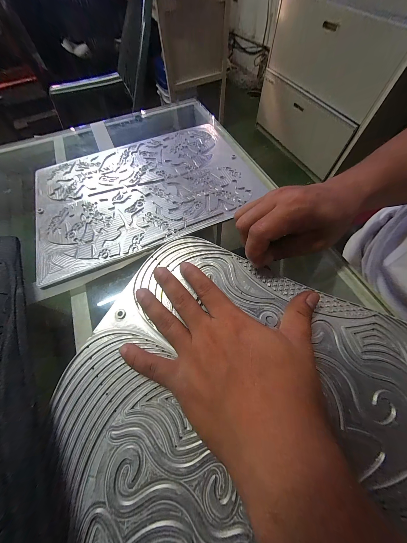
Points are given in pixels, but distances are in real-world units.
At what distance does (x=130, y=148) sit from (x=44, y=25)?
1845 mm

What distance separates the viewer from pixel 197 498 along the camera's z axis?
114 mm

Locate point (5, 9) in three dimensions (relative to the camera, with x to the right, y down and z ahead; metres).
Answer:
(-0.933, -1.238, 0.856)

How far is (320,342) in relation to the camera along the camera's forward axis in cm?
15.1

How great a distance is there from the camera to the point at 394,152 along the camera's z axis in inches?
7.95

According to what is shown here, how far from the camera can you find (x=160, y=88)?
1.317 metres

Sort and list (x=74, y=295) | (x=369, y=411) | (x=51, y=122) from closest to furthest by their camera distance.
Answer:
1. (x=369, y=411)
2. (x=74, y=295)
3. (x=51, y=122)

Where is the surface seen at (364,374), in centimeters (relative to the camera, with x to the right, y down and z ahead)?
(12.5, 8.0, 14.1)

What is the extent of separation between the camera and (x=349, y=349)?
14.9 centimetres

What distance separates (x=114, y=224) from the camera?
21.7cm

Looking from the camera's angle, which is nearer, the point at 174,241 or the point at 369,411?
the point at 369,411

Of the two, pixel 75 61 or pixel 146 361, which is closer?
pixel 146 361

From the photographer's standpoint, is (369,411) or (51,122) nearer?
(369,411)

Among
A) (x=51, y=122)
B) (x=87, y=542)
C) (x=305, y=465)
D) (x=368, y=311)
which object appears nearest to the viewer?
(x=305, y=465)

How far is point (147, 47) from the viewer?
111.5cm

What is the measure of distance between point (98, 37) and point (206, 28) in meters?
0.766

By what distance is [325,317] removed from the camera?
0.161 meters

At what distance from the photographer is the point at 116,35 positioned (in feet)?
4.123

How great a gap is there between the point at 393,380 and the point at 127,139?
0.457 meters

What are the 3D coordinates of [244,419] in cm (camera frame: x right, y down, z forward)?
(2.1, 7.6, 9.4)

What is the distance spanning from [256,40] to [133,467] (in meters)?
2.994

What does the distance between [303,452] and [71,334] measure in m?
0.189

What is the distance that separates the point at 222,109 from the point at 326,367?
2.120 m
